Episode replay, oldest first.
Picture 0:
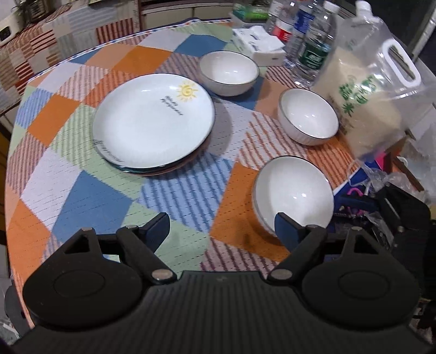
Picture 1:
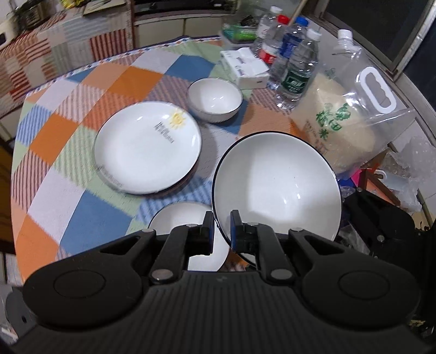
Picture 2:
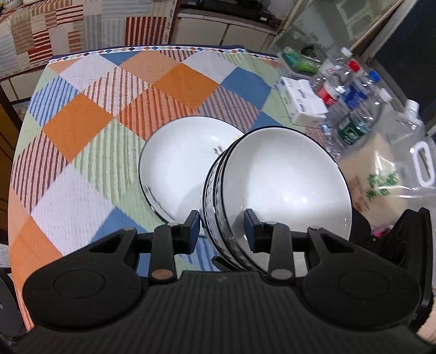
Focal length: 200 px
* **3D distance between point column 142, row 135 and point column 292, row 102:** 362 millimetres.
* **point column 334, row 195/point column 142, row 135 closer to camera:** Point column 334, row 195.
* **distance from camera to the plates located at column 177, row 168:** 320 millimetres.
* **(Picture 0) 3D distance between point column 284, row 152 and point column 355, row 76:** 205 millimetres.
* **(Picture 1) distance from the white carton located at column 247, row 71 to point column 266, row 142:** 389 millimetres.
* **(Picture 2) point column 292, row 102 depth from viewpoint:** 473 millimetres.
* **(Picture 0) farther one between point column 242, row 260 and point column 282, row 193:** Point column 282, row 193.
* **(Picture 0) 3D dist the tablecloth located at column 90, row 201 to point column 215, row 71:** 349 millimetres.
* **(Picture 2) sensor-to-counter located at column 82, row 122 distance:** 326 millimetres.
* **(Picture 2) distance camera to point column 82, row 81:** 367 millimetres.
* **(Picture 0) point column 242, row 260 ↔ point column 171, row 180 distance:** 158 millimetres.
